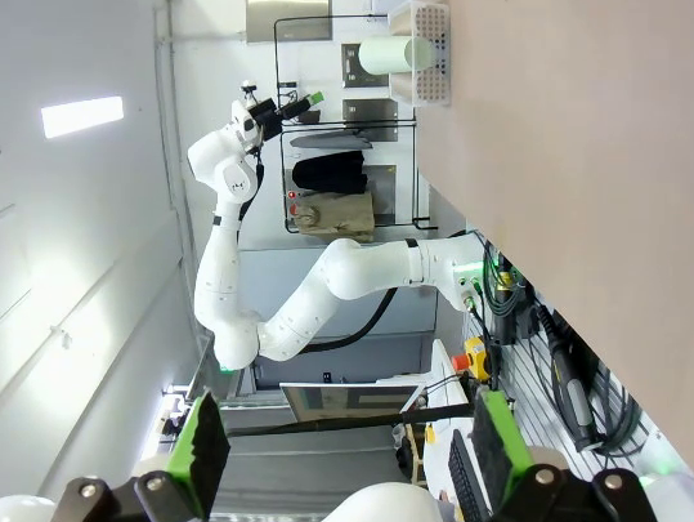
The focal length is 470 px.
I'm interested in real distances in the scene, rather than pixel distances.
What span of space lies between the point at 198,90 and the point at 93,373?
266.5 centimetres

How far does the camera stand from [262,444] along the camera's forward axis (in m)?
3.263

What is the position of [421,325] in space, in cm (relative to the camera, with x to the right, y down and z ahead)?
(75.1, 64.7, 461.5)

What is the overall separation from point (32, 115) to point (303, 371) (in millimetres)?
3721

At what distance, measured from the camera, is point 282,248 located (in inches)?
174.64

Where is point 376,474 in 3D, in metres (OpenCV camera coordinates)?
(0.207, 1.484, 3.004)

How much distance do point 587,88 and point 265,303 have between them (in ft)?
13.386

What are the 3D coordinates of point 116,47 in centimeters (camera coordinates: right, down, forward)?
(-161.7, -150.1, 275.4)

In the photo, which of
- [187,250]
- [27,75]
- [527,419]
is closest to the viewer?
[527,419]

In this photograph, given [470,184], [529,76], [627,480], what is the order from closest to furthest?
[627,480] → [529,76] → [470,184]

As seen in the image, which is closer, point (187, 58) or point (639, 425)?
point (639, 425)

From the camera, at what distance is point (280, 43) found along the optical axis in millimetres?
3789

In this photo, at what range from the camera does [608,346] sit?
37.8cm

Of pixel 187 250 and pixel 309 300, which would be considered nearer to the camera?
pixel 309 300

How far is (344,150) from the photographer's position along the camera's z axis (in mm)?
4214

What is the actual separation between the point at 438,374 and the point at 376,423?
644mm

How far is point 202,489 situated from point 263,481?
3.214 meters

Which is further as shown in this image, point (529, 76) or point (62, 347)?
point (62, 347)

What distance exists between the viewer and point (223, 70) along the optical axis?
3.855m

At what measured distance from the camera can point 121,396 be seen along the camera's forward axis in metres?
2.811

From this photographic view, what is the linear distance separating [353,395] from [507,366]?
1.312ft

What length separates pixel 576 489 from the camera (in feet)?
0.283

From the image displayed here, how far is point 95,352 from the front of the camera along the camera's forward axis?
2.521 m
